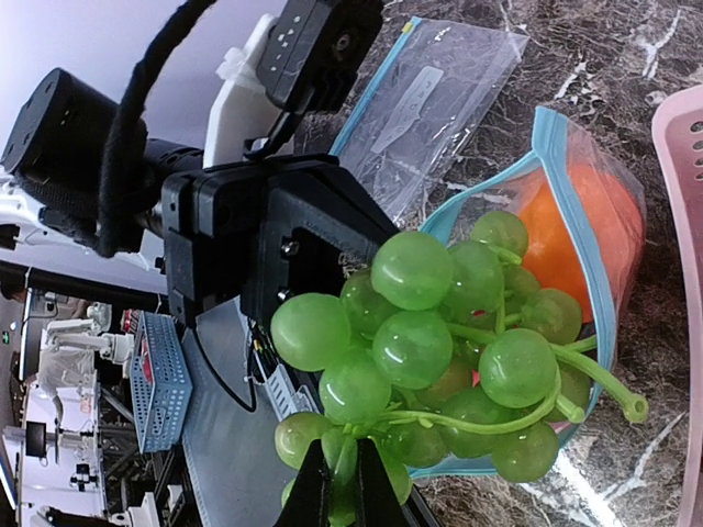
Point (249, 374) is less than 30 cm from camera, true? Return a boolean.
False
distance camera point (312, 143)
~49.8 cm
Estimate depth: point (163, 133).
~54.6 cm
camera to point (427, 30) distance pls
~35.3 cm
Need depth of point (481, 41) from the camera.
~29.2 cm
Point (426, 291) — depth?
~8.5 cm
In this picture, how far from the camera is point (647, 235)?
~16.9 cm
